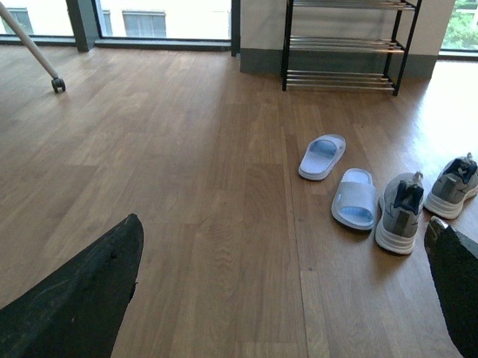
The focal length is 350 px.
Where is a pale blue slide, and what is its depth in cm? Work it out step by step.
Location: (354, 198)
Edges: (335, 194), (376, 203)
Size in the image = sqrt((376 - 335)^2 + (203 - 194)^2) = 42 px
Real size ≈ 9.8 cm
Distance = focal length * real size / size in the image = 350 * 9.8 / 42 = 81.7 cm
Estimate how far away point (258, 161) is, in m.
1.023
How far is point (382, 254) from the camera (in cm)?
73.7
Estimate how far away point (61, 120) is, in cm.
123.9
